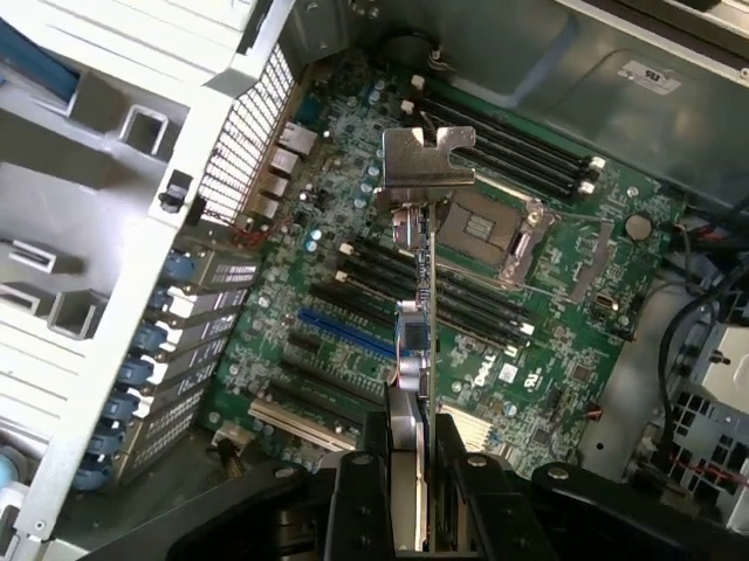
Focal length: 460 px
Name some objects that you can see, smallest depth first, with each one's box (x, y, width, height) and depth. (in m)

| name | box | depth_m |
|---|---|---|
| black cable | [373, 27, 67, 28] | 0.328 |
| black cable | [674, 224, 28, 73] | 0.349 |
| black cable | [692, 194, 57, 41] | 0.354 |
| black cable | [661, 259, 42, 26] | 0.357 |
| green motherboard | [199, 56, 484, 421] | 0.358 |

